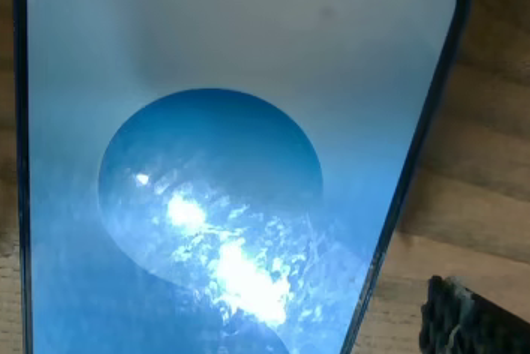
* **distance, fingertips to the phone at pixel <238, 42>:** 0.052m
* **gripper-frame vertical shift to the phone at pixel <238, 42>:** up: 0.050m
